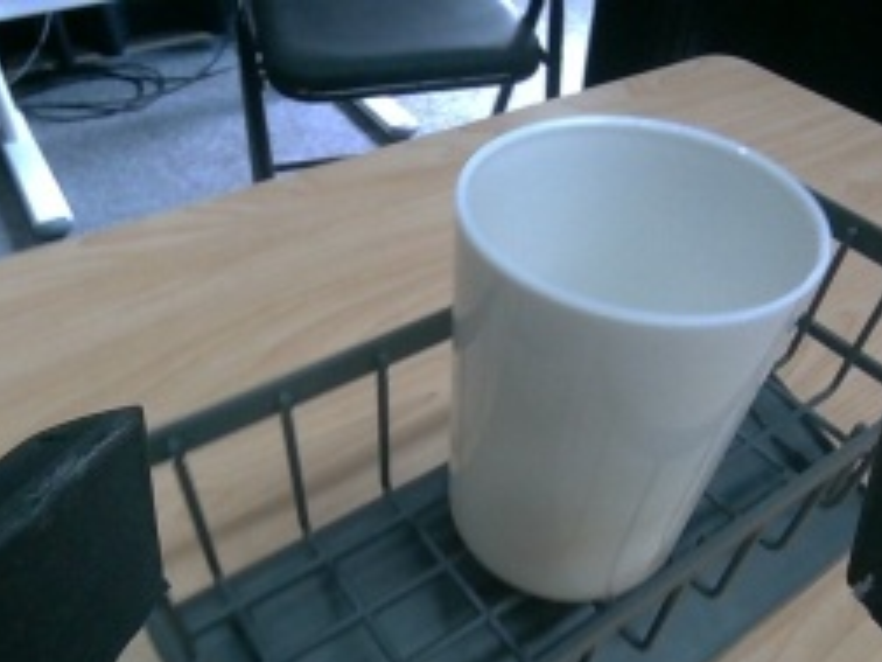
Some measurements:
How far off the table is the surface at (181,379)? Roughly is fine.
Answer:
It's 0 cm up.
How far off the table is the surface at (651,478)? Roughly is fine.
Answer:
Its height is 10 cm.
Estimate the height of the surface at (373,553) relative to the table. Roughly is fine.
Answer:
Its height is 4 cm.
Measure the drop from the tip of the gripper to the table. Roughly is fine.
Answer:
The drop is 14 cm.
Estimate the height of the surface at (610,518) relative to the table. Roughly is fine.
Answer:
It's 9 cm up.
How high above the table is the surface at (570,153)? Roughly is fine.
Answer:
Its height is 14 cm.
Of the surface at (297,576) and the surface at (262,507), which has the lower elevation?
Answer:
The surface at (262,507) is lower.
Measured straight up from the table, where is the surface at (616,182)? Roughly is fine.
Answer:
Its height is 14 cm.
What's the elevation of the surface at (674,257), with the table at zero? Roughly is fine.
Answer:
It's 12 cm up.
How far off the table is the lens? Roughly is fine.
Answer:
The camera is at 23 cm.
